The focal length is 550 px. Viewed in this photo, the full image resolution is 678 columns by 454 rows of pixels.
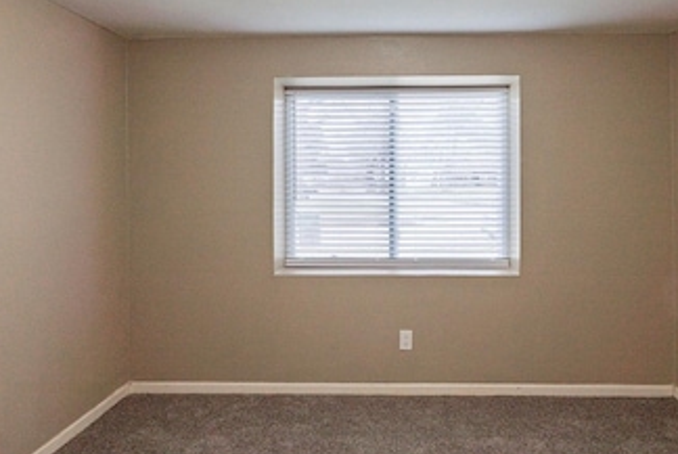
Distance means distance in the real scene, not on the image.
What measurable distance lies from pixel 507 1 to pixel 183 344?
9.20 ft

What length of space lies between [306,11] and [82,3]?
3.67ft

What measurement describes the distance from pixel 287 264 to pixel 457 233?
1.12m

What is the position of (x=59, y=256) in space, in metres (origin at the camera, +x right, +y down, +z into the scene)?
(-1.40, 0.12, 2.97)

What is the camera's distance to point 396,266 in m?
3.65

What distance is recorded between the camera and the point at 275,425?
3.18 meters

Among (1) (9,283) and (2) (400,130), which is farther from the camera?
(2) (400,130)

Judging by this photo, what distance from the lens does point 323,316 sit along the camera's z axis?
11.7 feet

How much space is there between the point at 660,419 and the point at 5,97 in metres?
3.67

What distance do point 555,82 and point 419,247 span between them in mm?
1360

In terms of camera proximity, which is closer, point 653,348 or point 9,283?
point 9,283

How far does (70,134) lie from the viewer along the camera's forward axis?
9.82 ft

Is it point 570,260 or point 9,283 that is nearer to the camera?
point 9,283

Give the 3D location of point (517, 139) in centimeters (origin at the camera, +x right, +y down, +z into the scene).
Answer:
(113, -56, 333)

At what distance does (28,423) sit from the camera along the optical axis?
2.81 metres

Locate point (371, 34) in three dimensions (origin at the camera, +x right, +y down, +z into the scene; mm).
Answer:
(212, -1206, 3297)

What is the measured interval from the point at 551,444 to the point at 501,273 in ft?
3.26

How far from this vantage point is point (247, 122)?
348 cm

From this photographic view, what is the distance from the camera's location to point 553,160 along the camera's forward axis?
3303 mm

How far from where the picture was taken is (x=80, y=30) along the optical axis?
3.03 metres

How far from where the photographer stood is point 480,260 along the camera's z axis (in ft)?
11.7
